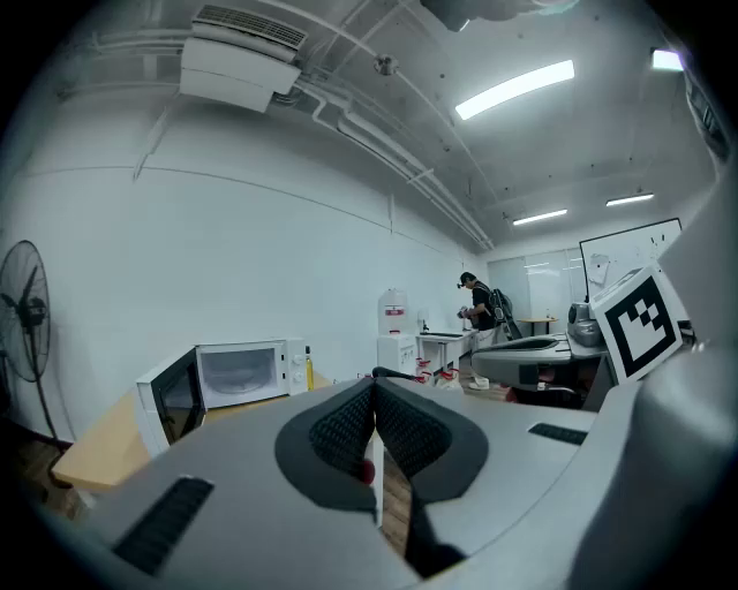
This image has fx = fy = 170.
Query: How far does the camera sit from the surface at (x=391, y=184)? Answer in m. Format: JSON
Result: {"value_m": 2.28}
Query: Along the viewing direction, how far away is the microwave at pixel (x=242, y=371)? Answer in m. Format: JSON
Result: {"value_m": 0.70}
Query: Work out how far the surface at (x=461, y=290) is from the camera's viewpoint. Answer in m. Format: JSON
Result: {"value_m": 3.48}
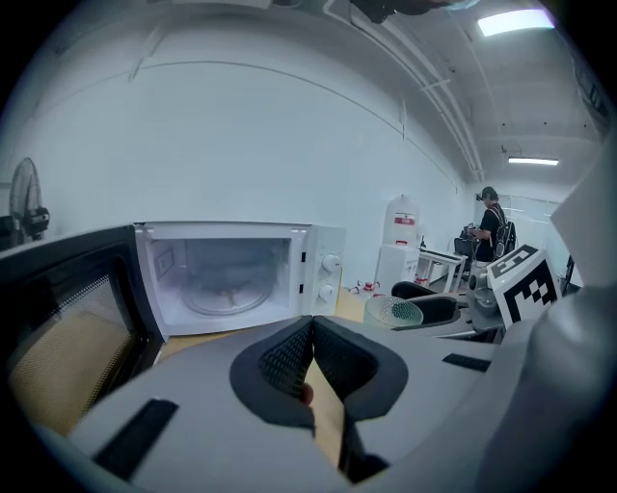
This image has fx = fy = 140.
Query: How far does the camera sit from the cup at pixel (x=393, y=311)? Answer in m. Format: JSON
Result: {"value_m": 0.18}
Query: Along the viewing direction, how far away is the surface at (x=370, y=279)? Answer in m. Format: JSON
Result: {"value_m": 1.39}
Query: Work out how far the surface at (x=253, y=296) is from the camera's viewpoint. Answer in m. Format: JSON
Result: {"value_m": 0.36}
